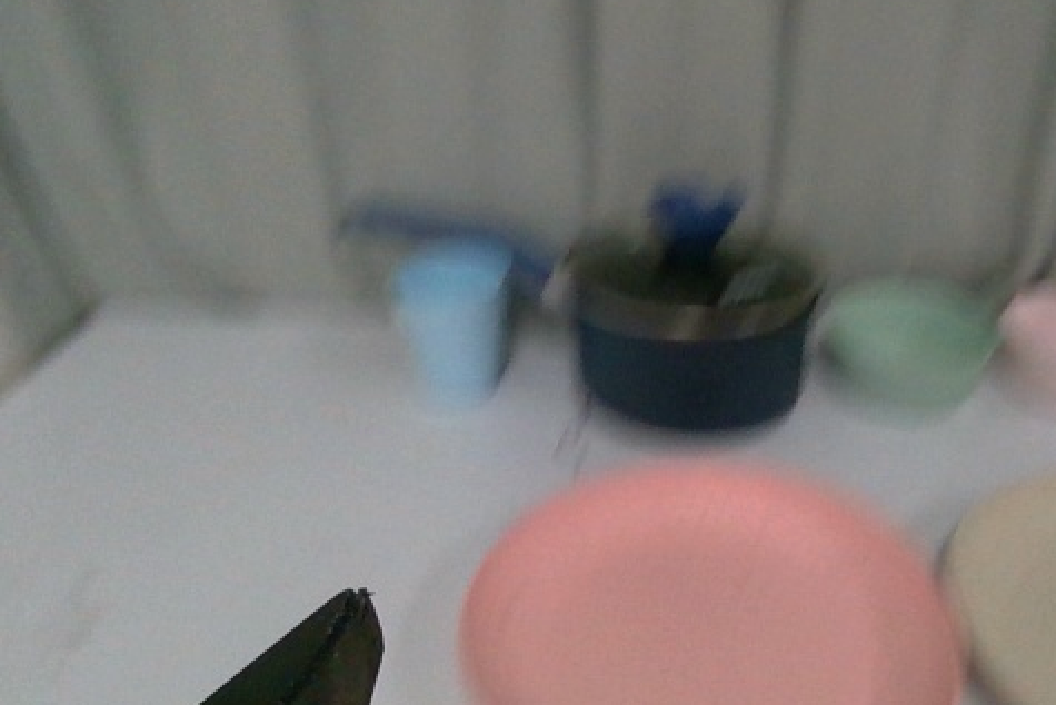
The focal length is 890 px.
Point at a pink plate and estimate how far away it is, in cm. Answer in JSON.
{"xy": [708, 643], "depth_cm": 43.1}
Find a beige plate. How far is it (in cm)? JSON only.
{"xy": [1043, 554], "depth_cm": 47.5}
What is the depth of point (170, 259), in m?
0.669
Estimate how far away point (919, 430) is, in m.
0.591
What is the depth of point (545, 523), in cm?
47.1
